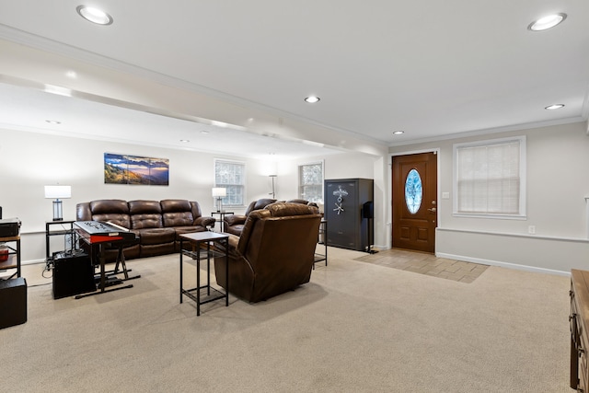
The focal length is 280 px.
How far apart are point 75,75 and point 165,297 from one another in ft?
7.73

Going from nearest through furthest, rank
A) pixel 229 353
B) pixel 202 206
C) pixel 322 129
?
pixel 229 353 < pixel 322 129 < pixel 202 206

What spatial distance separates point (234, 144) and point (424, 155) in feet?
13.4

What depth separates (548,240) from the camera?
4219mm

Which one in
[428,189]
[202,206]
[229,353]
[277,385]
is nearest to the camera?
[277,385]

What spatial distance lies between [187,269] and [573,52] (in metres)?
5.01

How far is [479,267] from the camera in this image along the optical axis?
15.1 ft

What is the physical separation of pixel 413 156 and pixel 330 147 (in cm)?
198

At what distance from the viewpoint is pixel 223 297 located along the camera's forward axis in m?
3.12

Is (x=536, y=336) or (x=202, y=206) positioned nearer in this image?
(x=536, y=336)

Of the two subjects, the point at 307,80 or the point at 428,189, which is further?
the point at 428,189

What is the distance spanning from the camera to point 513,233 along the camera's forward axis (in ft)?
15.0

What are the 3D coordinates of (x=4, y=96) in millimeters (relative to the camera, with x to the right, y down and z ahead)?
(-3518, -1215, 3365)

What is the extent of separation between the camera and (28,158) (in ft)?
15.8

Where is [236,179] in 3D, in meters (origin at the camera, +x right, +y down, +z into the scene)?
(-1.65, -0.49, 7.85)

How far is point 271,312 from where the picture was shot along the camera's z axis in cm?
280

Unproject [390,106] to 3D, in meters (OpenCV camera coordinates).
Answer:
(1.25, -1.17, 3.60)

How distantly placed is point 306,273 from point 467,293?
1959mm

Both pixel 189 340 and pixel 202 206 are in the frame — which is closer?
pixel 189 340

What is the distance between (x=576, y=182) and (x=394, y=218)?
9.57 feet

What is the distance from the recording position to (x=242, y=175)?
26.1 feet

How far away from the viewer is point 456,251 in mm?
5129

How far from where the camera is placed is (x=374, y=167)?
6.31 metres
